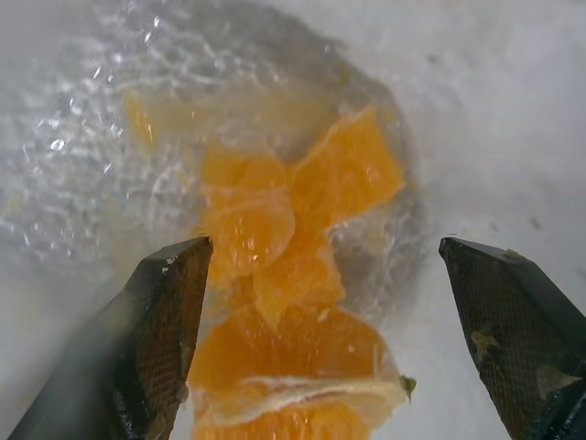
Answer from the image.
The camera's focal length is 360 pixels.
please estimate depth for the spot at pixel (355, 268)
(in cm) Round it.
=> around 12 cm
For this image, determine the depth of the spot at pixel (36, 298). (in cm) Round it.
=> around 13 cm
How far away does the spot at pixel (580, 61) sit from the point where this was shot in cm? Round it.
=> around 11 cm
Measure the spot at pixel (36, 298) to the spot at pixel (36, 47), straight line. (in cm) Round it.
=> around 8 cm
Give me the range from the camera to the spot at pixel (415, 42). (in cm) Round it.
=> around 11 cm
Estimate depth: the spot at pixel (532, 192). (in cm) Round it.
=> around 12 cm
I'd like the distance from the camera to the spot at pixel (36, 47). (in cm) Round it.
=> around 11 cm
